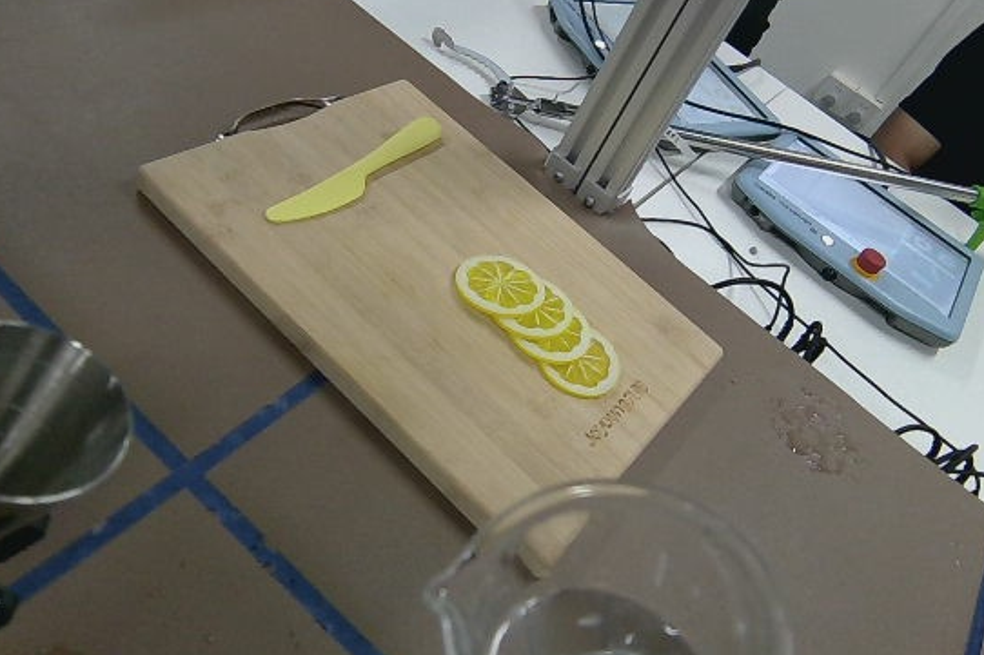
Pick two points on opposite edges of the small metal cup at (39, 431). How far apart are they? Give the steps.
Real size ≈ 4.5 cm
Opposite edges: (39, 329), (39, 514)
Size in pixels = 514 − 329 = 185 px
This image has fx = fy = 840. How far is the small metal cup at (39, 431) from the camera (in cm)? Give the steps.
Distance from the camera = focal length × real size ÷ size in pixels = 840 × 4.5 ÷ 185 = 20.4 cm
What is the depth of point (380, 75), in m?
0.693
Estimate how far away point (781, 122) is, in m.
1.162
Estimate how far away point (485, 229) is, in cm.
58.6
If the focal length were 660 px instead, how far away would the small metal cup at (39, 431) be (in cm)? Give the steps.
Distance from the camera = focal length × real size ÷ size in pixels = 660 × 4.5 ÷ 185 = 16.1 cm
